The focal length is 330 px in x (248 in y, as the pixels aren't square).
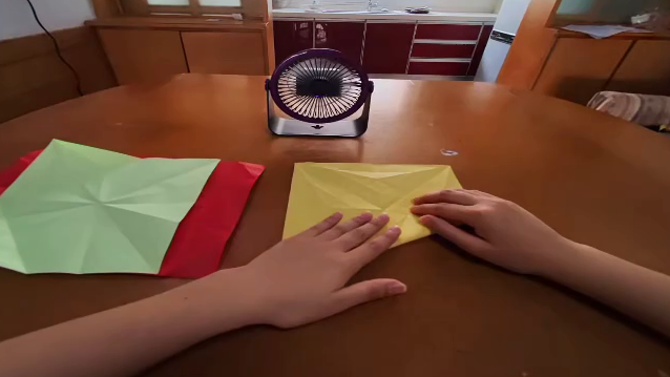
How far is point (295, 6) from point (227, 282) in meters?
3.48

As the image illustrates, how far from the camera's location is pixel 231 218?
13.69 inches

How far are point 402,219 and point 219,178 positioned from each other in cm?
22.4

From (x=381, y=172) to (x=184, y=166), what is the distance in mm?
257

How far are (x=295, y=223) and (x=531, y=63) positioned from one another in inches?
79.15

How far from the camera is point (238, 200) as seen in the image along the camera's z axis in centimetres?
37.3

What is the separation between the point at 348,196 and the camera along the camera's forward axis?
1.306 feet

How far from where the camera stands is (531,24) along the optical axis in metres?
1.70

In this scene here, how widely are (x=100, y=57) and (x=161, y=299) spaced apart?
1.87m

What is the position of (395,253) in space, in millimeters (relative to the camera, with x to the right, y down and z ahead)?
(55, 76, 329)

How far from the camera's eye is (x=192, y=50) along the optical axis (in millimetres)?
1508

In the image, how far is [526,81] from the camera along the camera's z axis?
1.80 metres

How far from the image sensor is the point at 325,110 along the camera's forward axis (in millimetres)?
505

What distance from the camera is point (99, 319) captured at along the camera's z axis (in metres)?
0.21

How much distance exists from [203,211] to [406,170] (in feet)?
0.84

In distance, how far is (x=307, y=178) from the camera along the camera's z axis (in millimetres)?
421

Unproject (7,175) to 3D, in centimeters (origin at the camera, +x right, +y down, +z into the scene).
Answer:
(-38.5, -2.0, 37.9)

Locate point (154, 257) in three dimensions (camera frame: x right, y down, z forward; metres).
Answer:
(-0.159, 0.078, 0.306)
